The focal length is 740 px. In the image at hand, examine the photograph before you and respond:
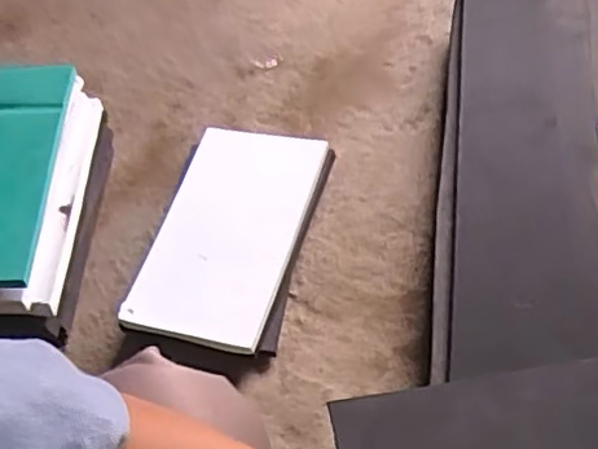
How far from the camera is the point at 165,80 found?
1033 mm

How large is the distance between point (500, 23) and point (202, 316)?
520 mm

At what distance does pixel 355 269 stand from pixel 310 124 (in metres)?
0.232

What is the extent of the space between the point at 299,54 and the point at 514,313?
0.495m

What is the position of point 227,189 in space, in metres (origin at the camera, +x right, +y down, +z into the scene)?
(-0.084, -0.036, 0.866)

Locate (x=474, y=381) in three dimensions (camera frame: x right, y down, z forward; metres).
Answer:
(0.155, 0.140, 0.647)

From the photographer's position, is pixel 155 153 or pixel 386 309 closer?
pixel 386 309

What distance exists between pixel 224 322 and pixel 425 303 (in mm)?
213

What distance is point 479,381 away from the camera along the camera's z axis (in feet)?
2.122

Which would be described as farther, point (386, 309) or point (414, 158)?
point (414, 158)

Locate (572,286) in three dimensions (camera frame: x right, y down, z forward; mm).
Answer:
(261, 62, 715)

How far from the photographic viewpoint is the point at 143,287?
779mm

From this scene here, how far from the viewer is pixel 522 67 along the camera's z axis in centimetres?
90.4

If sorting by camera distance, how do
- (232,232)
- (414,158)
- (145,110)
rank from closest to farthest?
(232,232)
(414,158)
(145,110)

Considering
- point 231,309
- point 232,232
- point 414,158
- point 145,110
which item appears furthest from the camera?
point 145,110

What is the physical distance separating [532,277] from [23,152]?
533 mm

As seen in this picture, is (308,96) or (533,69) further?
(308,96)

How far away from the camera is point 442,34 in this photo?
1.037 meters

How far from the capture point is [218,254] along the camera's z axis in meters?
0.796

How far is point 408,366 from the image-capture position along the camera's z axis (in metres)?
0.736

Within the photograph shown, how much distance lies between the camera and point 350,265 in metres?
0.824

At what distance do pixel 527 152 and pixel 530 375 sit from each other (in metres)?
0.288

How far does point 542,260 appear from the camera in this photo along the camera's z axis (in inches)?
29.81
